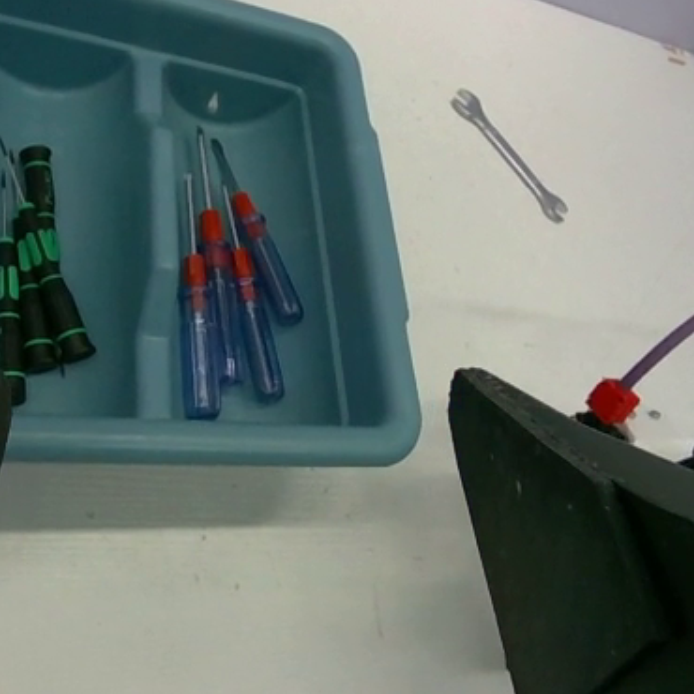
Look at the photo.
Input: Which way must you shift to be aligned with the teal tray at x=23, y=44: left or right?
Output: Left
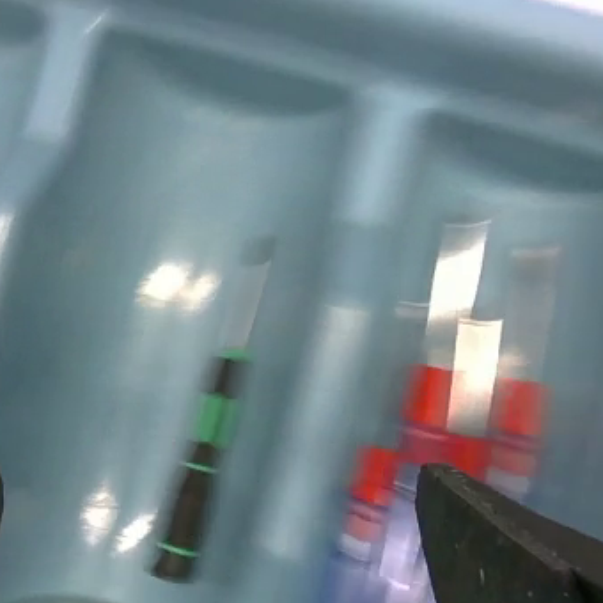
Input: Which way must you shift to be aligned with the thin green-handled screwdriver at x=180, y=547: left or right?
Output: Left
